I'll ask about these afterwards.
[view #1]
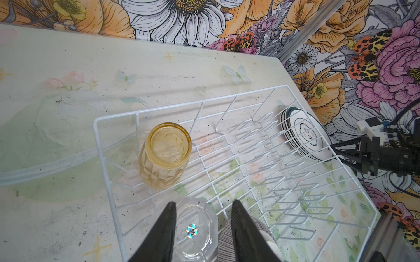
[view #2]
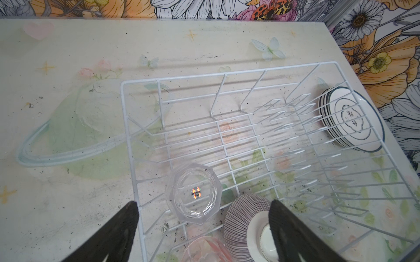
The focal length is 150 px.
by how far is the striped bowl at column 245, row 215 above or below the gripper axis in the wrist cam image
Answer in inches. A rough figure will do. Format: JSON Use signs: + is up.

{"up_in": -5}

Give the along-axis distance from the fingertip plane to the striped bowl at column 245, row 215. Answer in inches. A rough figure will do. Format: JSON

{"estimate_in": 3}

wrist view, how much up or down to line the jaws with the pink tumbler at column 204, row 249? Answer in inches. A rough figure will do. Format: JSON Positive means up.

{"up_in": -8}

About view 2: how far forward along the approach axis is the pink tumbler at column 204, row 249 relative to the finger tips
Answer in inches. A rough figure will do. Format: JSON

{"estimate_in": 3}

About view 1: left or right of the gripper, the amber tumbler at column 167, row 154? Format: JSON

{"estimate": "left"}

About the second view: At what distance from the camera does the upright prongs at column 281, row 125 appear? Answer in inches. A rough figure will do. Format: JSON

{"estimate_in": 15}

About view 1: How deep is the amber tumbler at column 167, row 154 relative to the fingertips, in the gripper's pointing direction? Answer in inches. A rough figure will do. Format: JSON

{"estimate_in": 4}

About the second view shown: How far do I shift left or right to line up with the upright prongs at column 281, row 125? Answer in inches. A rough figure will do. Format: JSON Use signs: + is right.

{"right_in": 8}

